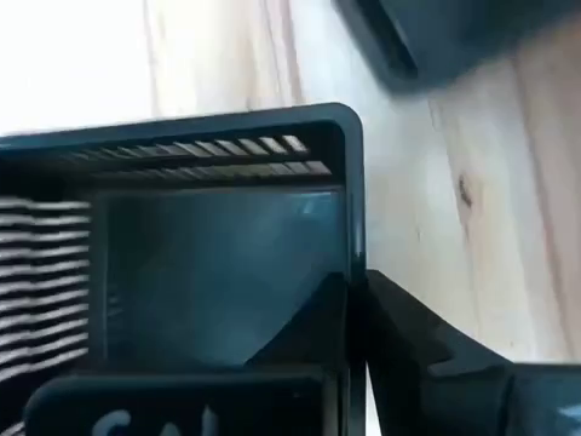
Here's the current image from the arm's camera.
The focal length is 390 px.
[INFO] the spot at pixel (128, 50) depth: 18.9 centimetres.
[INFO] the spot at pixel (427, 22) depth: 14.0 centimetres.
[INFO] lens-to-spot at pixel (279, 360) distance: 6.0 centimetres.
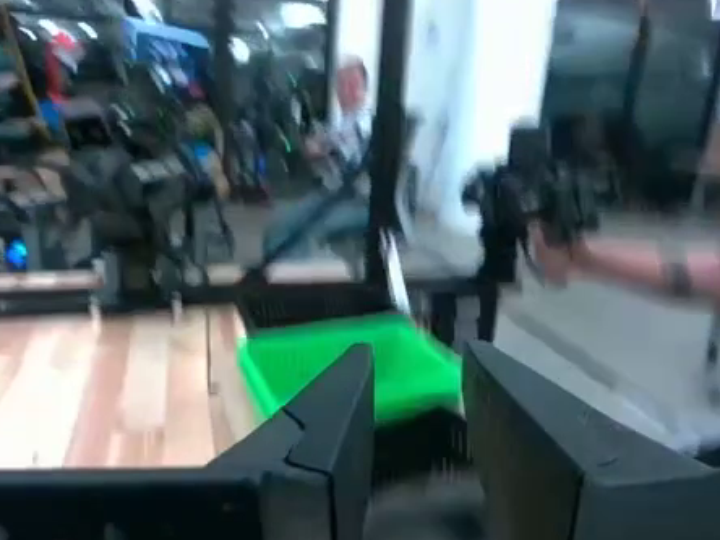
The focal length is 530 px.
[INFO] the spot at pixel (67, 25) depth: 334.5 centimetres.
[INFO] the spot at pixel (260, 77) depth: 340.8 centimetres.
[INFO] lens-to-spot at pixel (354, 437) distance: 7.2 centimetres.
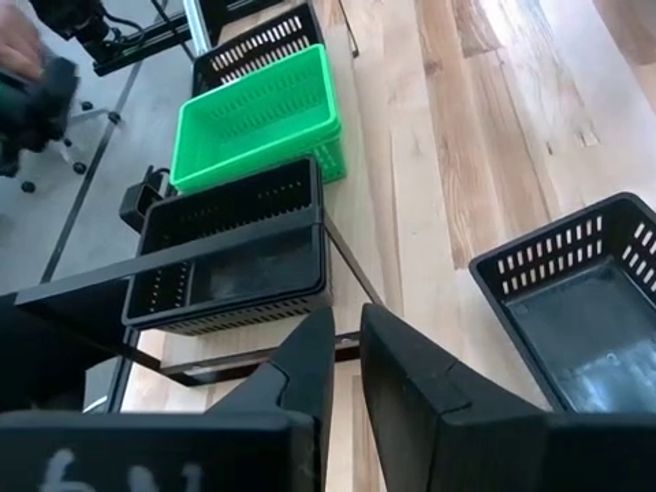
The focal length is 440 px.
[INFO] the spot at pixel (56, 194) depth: 240.1 centimetres.
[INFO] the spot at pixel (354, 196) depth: 39.7 centimetres.
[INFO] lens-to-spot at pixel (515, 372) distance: 30.6 centimetres.
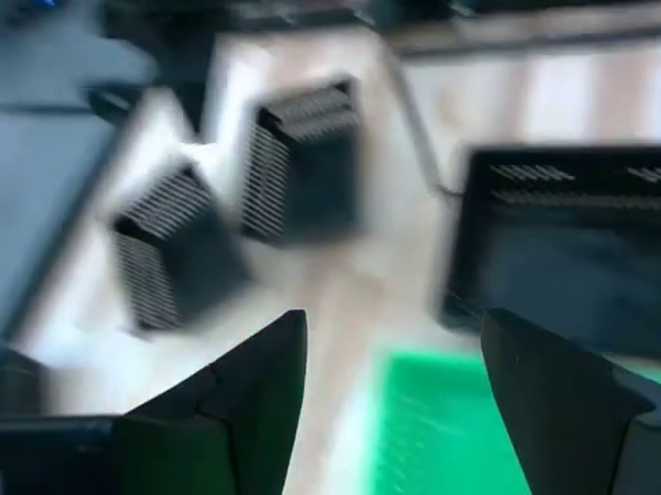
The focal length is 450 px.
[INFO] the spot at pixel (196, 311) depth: 43.4 centimetres.
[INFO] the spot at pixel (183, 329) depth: 43.1 centimetres.
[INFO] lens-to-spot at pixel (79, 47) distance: 275.5 centimetres.
